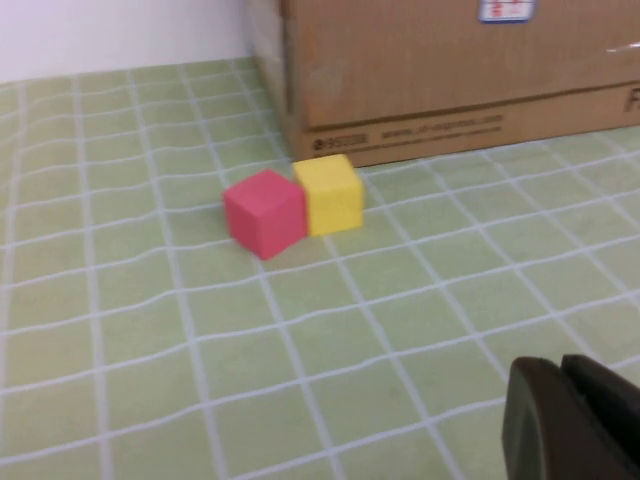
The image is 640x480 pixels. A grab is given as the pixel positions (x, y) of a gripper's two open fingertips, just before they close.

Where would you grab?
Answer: [[246, 254], [365, 205]]

